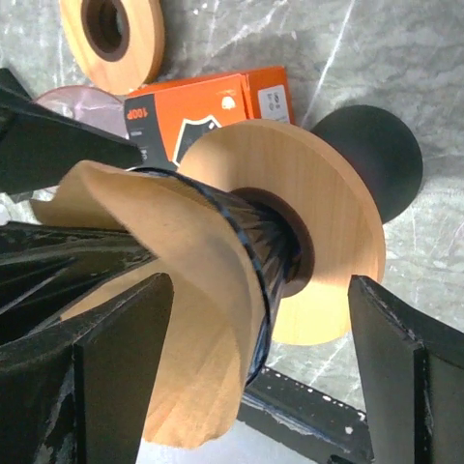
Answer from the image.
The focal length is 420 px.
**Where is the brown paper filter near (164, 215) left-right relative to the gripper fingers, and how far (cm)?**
left: 2.9

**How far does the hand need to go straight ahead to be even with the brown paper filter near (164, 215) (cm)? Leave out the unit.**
0.6

